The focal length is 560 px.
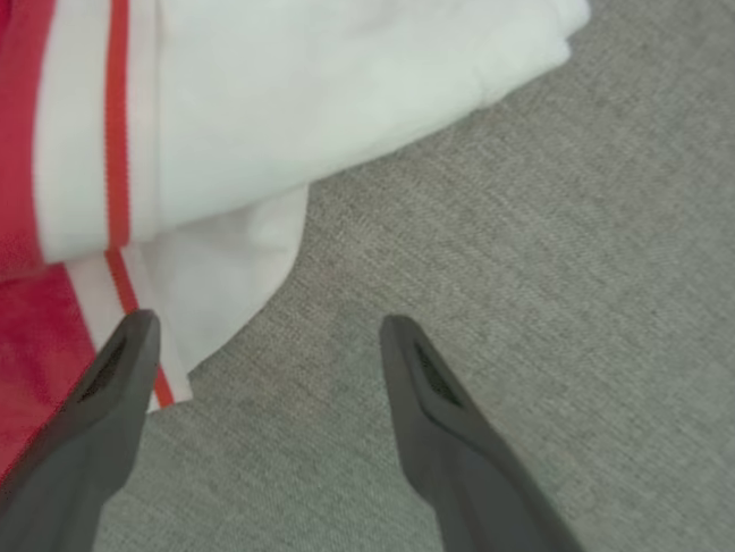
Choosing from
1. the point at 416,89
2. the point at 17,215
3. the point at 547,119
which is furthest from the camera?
the point at 547,119

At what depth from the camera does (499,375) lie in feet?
0.470

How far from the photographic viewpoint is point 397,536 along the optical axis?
0.475 ft

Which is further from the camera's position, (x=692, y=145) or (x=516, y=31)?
(x=692, y=145)

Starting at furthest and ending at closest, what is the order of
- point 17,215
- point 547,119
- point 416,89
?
point 547,119, point 416,89, point 17,215

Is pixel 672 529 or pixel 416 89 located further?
pixel 672 529

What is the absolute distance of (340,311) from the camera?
5.26 inches

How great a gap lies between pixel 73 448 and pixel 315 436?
0.075 metres

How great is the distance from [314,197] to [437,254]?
3.2 centimetres

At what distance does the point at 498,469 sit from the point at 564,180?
84 millimetres

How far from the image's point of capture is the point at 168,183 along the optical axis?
0.285 ft

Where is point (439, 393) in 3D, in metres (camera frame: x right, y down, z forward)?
(0.011, 0.019, 0.092)

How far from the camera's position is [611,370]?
0.489 ft

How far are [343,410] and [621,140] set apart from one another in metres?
0.091

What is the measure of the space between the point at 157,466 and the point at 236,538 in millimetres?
28

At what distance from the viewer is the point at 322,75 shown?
95 millimetres

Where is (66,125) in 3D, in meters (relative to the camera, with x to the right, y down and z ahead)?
(-0.047, -0.024, 0.080)

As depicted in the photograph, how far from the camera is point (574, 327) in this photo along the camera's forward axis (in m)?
0.146

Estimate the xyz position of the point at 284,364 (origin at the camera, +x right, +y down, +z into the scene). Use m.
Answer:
(-0.020, 0.021, 0.133)

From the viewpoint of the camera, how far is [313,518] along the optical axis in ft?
0.462

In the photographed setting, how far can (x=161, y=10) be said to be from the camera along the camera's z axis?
0.294ft

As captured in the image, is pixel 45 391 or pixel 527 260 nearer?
pixel 45 391

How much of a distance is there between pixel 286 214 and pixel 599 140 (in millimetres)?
76
